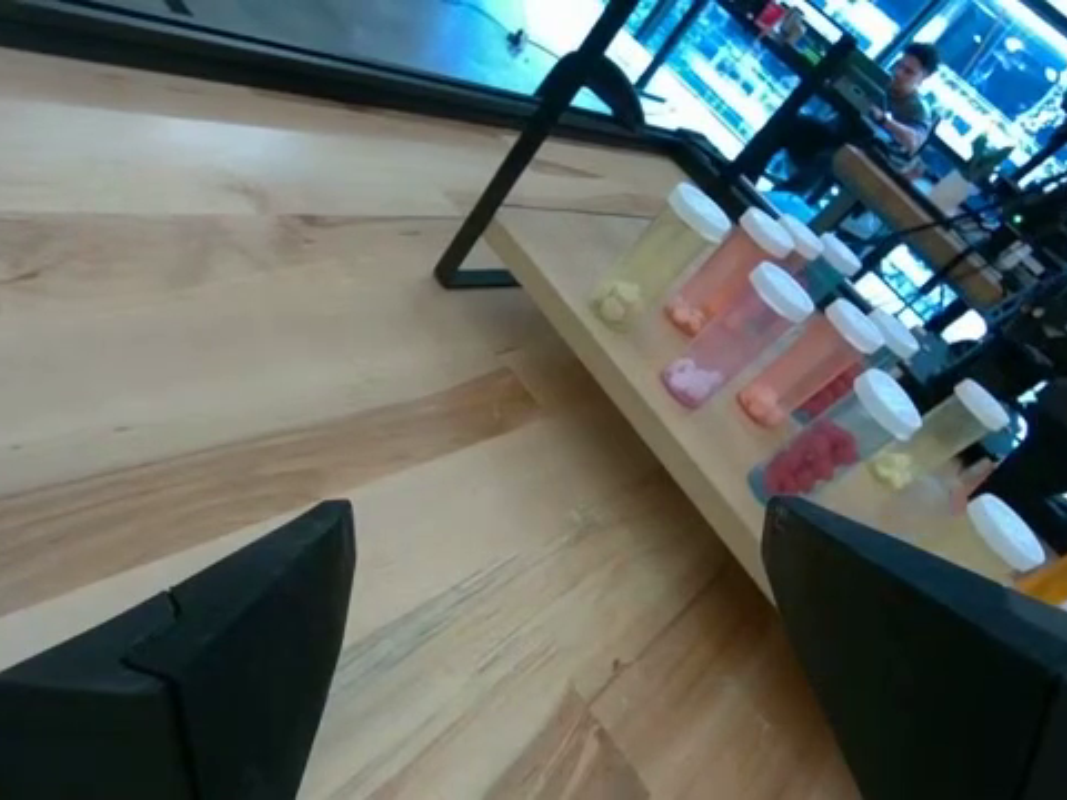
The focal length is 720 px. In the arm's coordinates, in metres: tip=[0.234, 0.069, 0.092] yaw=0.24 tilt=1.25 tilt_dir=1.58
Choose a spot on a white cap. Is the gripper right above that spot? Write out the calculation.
White cap: pixel (999, 523)
Where the gripper would land: (287, 764)
Gap right in the picture ≈ 0.186 m
Gap up in the picture ≈ 0.079 m
Picture right, in the arm's axes = (cos(yaw), sin(yaw)) = (cos(0.24), sin(0.24)) = (0.971, 0.238)
Picture up, in the arm's axes = (-sin(yaw), cos(yaw)) = (-0.238, 0.971)
Move = gap right × picture right + gap up × picture up = 0.186 × (0.971, 0.238) + 0.079 × (-0.238, 0.971) = (0.162, 0.121) m
Target = tip + move = (0.234, 0.069) + (0.162, 0.121) = (0.396, 0.190) m
Distance to move = √(0.162² + 0.121²) = 0.202 m
Lined up (within 0.02 m)? 0.202 ≥ 0.02, so no
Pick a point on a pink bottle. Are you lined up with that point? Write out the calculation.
Pink bottle: pixel (770, 310)
Where the gripper would land: (287, 764)
Gap right in the picture ≈ 0.116 m
Gap up in the picture ≈ 0.154 m
Picture right, in the arm's axes = (cos(yaw), sin(yaw)) = (cos(0.24), sin(0.24)) = (0.971, 0.238)
Picture up, in the arm's axes = (-sin(yaw), cos(yaw)) = (-0.238, 0.971)
Move = gap right × picture right + gap up × picture up = 0.116 × (0.971, 0.238) + 0.154 × (-0.238, 0.971) = (0.076, 0.177) m
Target = tip + move = (0.234, 0.069) + (0.076, 0.177) = (0.310, 0.246) m
Distance to move = √(0.076² + 0.177²) = 0.193 m
Lined up (within 0.02 m)? 0.193 ≥ 0.02, so no
